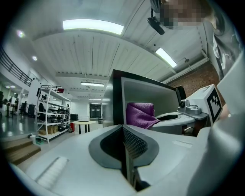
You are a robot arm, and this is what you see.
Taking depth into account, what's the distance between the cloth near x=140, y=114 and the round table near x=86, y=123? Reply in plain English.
Estimated: 2.29 metres.
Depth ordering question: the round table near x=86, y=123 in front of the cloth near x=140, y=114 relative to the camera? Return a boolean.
False
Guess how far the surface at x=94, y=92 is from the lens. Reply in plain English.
Its depth is about 3.86 metres.
